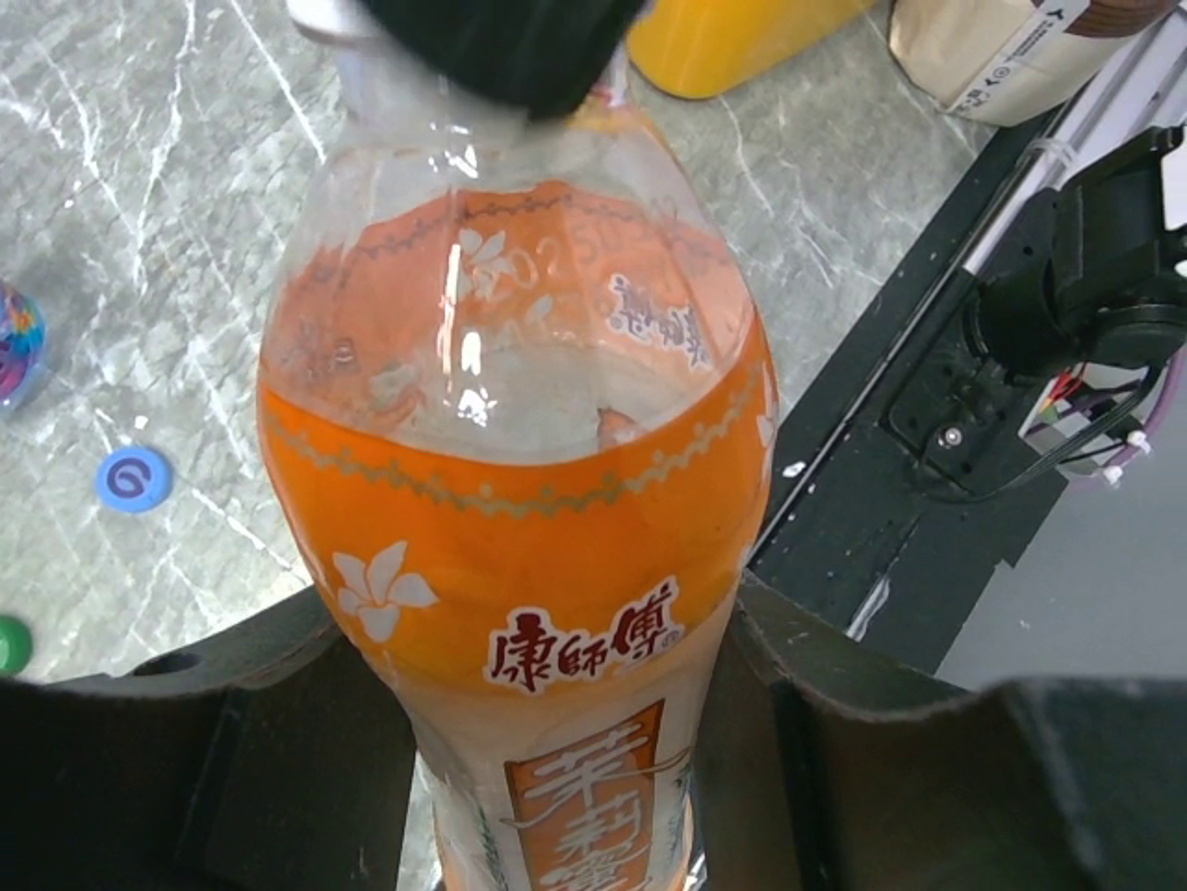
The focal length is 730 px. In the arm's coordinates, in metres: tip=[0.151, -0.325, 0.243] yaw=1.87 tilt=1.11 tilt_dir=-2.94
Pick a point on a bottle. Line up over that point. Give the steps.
Bottle: at (522, 403)
Going straight down, the gripper lands at: (562, 536)
Gap right in the picture: about -0.015 m
Gap up in the picture: about 0.003 m
Picture right, in the arm's axes = (cos(yaw), sin(yaw)) = (cos(1.87), sin(1.87)) = (-0.295, 0.956)
Picture up, in the arm's axes = (-sin(yaw), cos(yaw)) = (-0.956, -0.295)
Move = gap right * picture right + gap up * picture up = -0.015 * (-0.295, 0.956) + 0.003 * (-0.956, -0.295) = (0.002, -0.015) m
New position = tip + move = (0.151, -0.325) + (0.002, -0.015) = (0.153, -0.340) m
Length of the move = sqrt(0.002^2 + (-0.015)^2) = 0.015 m
Lined up before the move (within 0.02 m)? 0.015 < 0.02, so yes
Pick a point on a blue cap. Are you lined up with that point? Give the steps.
Blue cap: at (134, 481)
Going straight down, the gripper lands at: (562, 536)
Gap right in the picture: about -0.175 m
Gap up in the picture: about 0.043 m
Picture right, in the arm's axes = (cos(yaw), sin(yaw)) = (cos(1.87), sin(1.87)) = (-0.295, 0.956)
Picture up, in the arm's axes = (-sin(yaw), cos(yaw)) = (-0.956, -0.295)
Move = gap right * picture right + gap up * picture up = -0.175 * (-0.295, 0.956) + 0.043 * (-0.956, -0.295) = (0.011, -0.180) m
New position = tip + move = (0.151, -0.325) + (0.011, -0.180) = (0.162, -0.505) m
Length of the move = sqrt(0.011^2 + (-0.180)^2) = 0.180 m
Lined up (within 0.02 m)? 0.180 >= 0.02, so no
